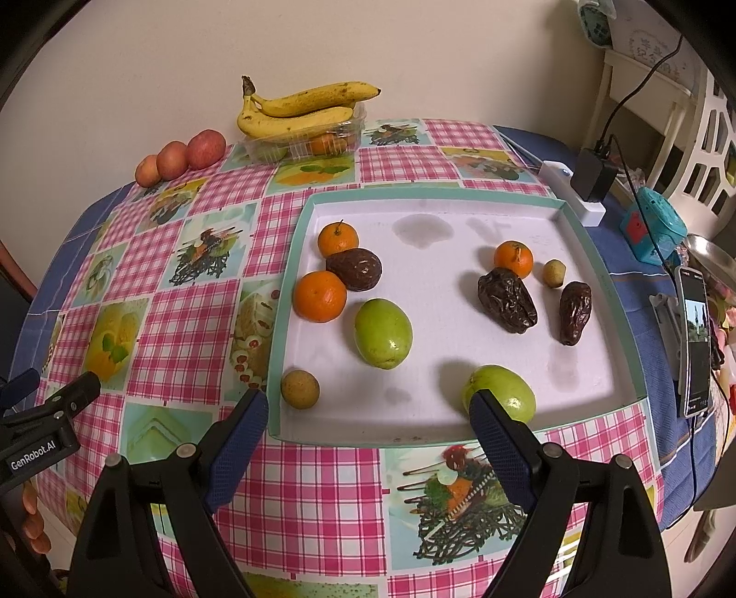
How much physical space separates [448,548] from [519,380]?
0.120 meters

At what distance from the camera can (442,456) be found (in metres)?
0.167

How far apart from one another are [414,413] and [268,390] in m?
0.098

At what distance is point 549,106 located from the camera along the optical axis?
368mm

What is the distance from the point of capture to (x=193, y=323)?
0.769 ft

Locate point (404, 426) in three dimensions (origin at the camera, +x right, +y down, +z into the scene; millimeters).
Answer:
(25, 74, 179)

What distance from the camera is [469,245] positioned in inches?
9.93

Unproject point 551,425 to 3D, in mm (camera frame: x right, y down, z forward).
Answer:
(137, 81, 165)

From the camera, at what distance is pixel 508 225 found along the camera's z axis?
0.265m

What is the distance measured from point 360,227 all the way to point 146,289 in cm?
26.7

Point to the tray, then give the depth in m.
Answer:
(414, 435), 0.175 m

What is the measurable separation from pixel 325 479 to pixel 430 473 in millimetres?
69

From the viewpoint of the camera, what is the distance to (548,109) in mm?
375

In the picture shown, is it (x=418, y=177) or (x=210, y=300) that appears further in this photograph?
(x=418, y=177)

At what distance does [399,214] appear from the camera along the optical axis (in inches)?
10.99

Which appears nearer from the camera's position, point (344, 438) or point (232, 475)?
point (232, 475)

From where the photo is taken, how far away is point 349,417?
184 mm

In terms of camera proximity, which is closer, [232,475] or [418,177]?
[232,475]
